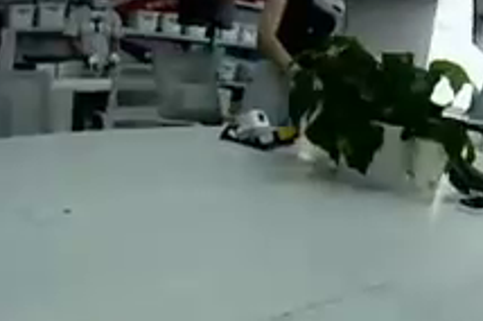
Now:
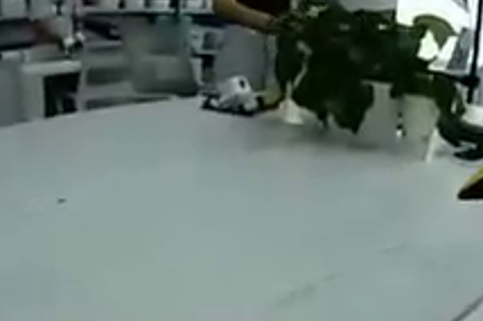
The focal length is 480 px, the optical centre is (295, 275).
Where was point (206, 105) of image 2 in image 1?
[225, 135]
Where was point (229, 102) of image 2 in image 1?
[246, 134]
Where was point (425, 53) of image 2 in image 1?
[439, 98]
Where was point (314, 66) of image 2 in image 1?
[331, 105]
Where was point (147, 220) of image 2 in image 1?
[145, 236]
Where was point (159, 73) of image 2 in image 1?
[186, 100]
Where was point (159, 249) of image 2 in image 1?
[150, 263]
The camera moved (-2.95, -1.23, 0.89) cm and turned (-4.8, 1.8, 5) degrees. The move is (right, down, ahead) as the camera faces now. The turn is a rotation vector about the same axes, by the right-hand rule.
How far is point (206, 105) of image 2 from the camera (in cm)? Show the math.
Match in image 1: (225, 135)
Lens distortion: too large to triangulate
Depth by eye ~ 114.4 cm
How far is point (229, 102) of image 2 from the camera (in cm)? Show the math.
Match in image 1: (246, 134)
Lens distortion: too large to triangulate
Depth by eye ~ 109.4 cm
